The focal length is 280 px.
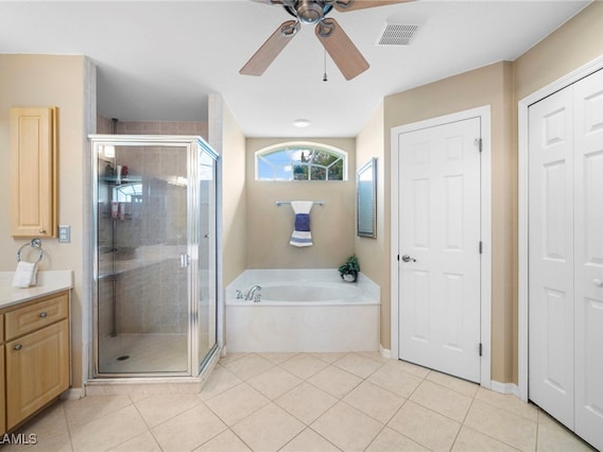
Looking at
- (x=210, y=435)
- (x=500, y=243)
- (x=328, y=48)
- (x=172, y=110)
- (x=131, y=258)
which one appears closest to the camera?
(x=328, y=48)

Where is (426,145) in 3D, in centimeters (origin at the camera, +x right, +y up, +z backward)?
(108, 70, -241)

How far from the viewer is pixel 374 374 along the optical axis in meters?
2.37

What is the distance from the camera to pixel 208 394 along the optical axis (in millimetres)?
2105

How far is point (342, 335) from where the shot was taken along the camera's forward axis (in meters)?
2.79

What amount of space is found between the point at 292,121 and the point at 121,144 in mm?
1810

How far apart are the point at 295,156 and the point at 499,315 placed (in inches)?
120

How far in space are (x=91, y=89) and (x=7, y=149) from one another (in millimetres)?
706

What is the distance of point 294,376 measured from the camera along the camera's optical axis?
7.72 feet

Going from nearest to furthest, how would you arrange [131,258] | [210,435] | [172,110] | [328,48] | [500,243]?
[328,48]
[210,435]
[500,243]
[131,258]
[172,110]

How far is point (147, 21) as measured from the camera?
1.67 meters

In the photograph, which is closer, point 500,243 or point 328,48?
point 328,48

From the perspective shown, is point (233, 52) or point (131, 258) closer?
point (233, 52)

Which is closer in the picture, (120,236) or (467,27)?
(467,27)

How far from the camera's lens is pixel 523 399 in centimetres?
197

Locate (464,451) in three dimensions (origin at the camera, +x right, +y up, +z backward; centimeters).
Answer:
(91, -126, -155)

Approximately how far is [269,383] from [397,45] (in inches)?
105

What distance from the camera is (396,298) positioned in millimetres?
2583

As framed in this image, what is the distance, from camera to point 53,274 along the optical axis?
203 cm

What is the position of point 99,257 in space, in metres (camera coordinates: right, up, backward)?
(-1.57, -0.24, -2.17)

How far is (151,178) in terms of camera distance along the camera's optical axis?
2.41m

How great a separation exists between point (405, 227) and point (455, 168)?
0.64 meters

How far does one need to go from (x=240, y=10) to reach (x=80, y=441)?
2.65 meters
